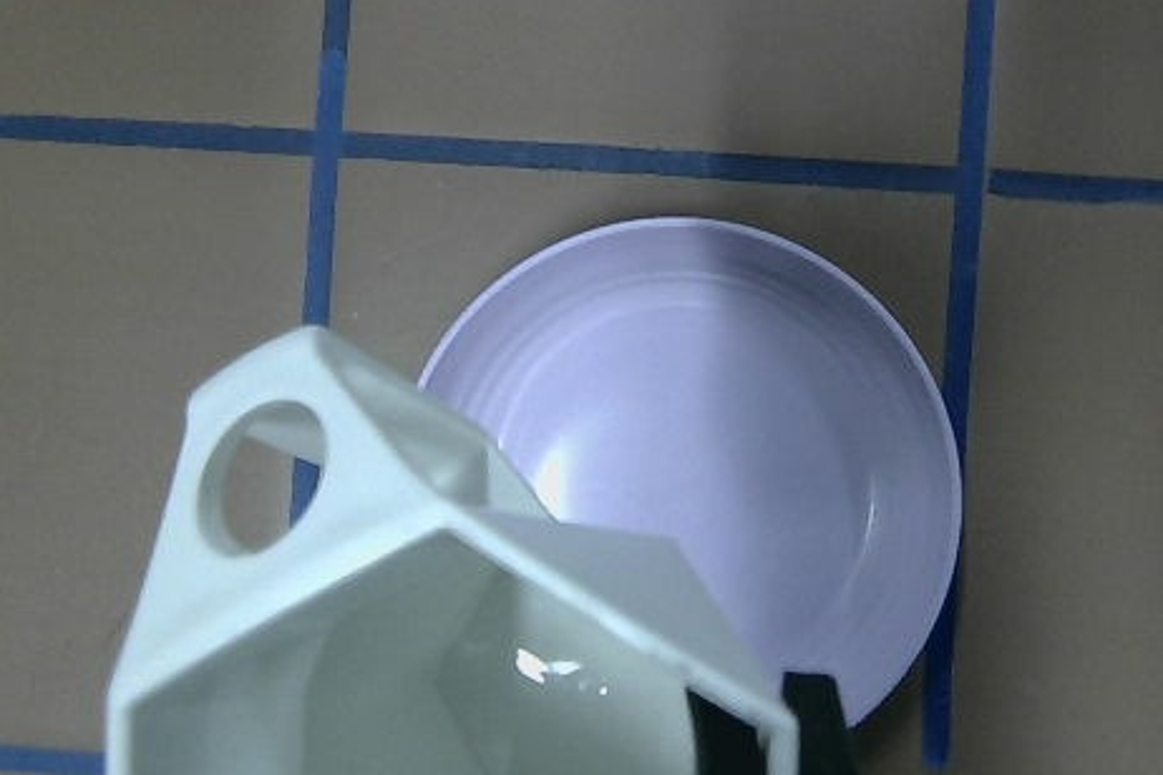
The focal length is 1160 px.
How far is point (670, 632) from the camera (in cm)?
15.6
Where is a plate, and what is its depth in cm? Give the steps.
Pixel: (688, 381)
Opposite edges: (523, 264), (948, 577)
Size in pixels = √((948 − 523)² + (577 − 264)²) = 528 px
Actual size ≈ 18.4 cm
Distance from the camera = focal length × actual size ÷ size in pixels = 1160 × 18.4 ÷ 528 = 40.4 cm
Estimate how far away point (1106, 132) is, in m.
0.42
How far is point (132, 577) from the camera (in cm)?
43.6
